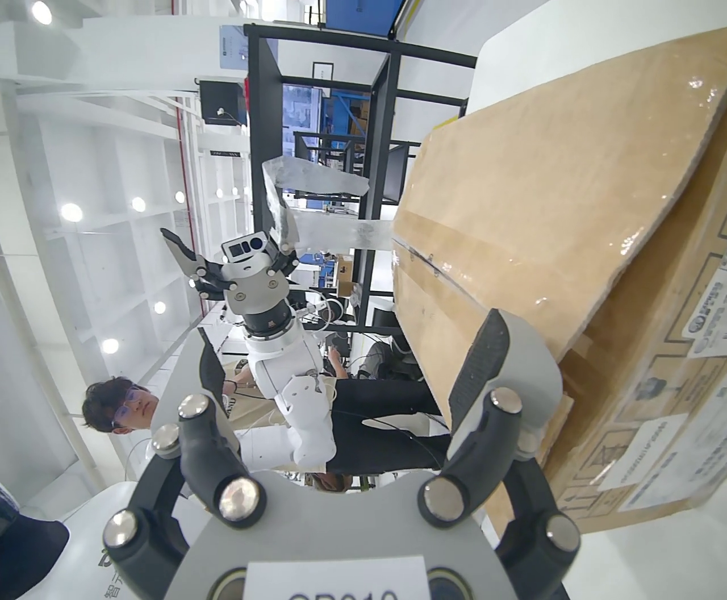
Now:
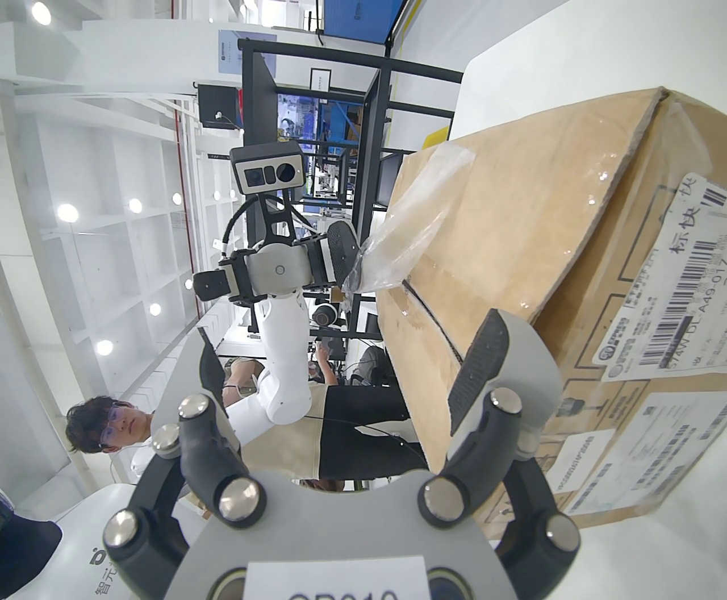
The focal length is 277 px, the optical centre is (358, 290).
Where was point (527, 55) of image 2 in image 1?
[550, 30]
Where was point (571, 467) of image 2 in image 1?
[638, 457]
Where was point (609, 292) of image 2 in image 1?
[709, 250]
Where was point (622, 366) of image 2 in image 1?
[708, 340]
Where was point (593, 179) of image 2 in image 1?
[691, 114]
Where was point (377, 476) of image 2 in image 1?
[386, 470]
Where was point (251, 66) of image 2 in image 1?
[257, 53]
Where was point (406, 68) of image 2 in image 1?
[416, 53]
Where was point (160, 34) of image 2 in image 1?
[161, 31]
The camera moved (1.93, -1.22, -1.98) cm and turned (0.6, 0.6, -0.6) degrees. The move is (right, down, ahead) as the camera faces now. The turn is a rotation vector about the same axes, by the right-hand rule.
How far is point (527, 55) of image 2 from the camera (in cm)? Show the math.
Match in image 1: (550, 30)
Lens distortion: too large to triangulate
Estimated depth ≈ 35.0 cm
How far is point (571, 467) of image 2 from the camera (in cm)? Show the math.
Match in image 1: (638, 457)
Lens distortion: too large to triangulate
Estimated depth ≈ 14.5 cm
